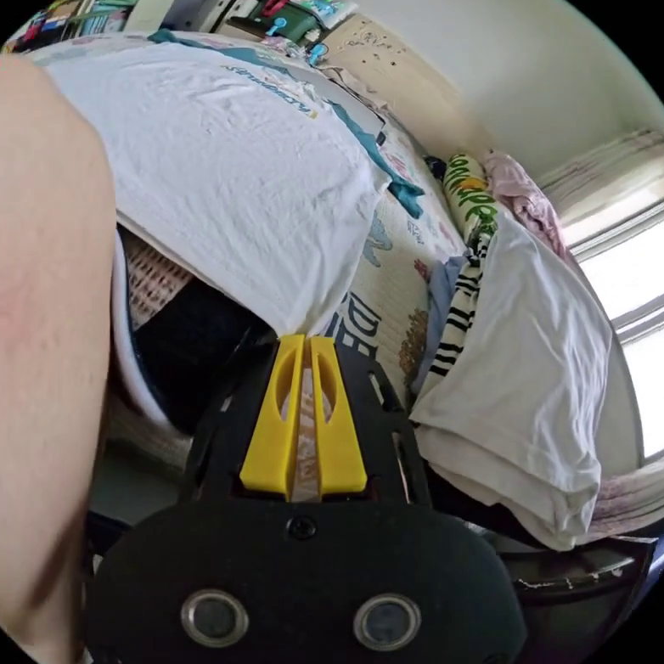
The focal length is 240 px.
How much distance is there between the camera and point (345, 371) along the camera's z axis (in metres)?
0.095

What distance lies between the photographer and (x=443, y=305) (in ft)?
1.080

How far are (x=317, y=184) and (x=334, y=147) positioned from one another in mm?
151

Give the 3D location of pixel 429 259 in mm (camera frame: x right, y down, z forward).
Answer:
(188, -139, 433)

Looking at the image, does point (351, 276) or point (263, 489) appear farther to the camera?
point (351, 276)

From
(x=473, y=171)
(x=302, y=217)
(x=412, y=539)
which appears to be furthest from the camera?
(x=473, y=171)

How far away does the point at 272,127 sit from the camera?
238mm

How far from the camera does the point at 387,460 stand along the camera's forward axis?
64 millimetres

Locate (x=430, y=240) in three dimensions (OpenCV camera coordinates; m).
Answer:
(0.220, -0.201, 0.493)

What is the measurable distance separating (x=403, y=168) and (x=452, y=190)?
2.225 ft

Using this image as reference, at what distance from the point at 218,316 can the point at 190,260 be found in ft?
0.136

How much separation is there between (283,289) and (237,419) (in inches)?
4.64

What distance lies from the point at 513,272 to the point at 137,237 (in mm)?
374

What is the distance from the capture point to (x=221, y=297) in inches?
5.72

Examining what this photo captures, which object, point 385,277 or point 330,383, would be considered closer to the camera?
point 330,383

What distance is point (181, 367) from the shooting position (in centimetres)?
11.9

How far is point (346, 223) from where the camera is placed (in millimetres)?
259

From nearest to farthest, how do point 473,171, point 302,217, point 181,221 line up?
point 181,221
point 302,217
point 473,171

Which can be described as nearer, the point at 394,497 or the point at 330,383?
the point at 394,497

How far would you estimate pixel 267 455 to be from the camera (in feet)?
0.204

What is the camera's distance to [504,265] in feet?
0.852

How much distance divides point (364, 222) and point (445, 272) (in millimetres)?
169

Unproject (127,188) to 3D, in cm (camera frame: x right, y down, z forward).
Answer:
(-13.9, -10.4, 11.1)
